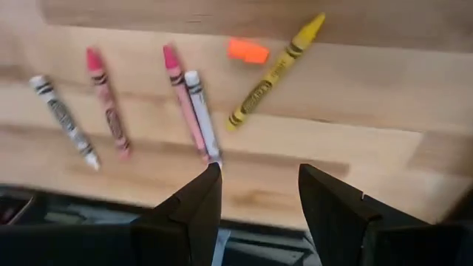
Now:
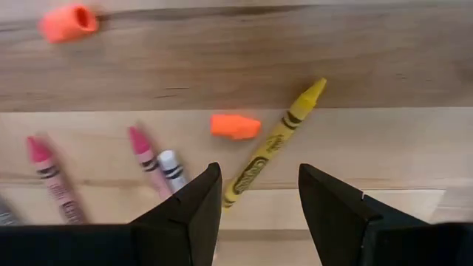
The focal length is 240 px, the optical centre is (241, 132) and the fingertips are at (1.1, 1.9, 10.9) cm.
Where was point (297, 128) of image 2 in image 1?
[298, 57]
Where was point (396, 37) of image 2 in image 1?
out of view
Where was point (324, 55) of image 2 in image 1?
out of view
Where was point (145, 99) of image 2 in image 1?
[178, 22]
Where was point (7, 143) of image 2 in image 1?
[71, 52]
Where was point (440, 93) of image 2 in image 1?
[427, 38]
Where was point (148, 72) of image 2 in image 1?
out of view
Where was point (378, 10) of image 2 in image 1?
out of view
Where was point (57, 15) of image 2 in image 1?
out of view
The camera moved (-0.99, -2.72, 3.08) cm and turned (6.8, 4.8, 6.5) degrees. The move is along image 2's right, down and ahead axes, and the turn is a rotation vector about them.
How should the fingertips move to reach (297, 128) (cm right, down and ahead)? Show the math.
Match in image 1: (298, 57)
Lens distortion: small
With the camera's turn undone = (298, 57) rotated by (-6.8, -4.8, -6.5) degrees = (269, 84)
Disparity in y = 84 − 128 = -44 px
Pixels from centre = 84 − 132 = -48 px
Depth = (focal length × move down − pixels from centre × move ahead) / disparity = (240 × (-2.72) − (-48) × 3.08) / (-44) = (-652.8 − (-147.84)) / (-44) = -504.96 / (-44) = 11.5 cm
Right of the camera = (x − centre x) × depth / focal length = (297 − 241) × 11.5 / 240 = 2.7 cm
Down from the camera = (y − centre y) × depth / focal length = (128 − 132) × 11.5 / 240 = -0.2 cm
Offset = (right, down, depth) − fingertips = (2.7, -0.2, 11.5) − (1.1, 1.9, 10.9) = (1.6, -2.1, 0.6) cm
Is that point where the fingertips would close? maybe
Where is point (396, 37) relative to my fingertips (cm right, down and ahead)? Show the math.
Match in image 1: out of view, so can't triangulate
Estimated depth ≈ 9.6 cm
Right of the camera = (x − centre x) × depth / focal length = (396 − 241) × 9.6 / 240 = 6.2 cm
Down from the camera = (y − centre y) × depth / focal length = (37 − 132) × 9.6 / 240 = -3.8 cm
Offset = (right, down, depth) − fingertips = (6.2, -3.8, 9.6) − (1.1, 1.9, 10.9) = (5.1, -5.7, -1.3) cm
Is that point where the fingertips would close? no
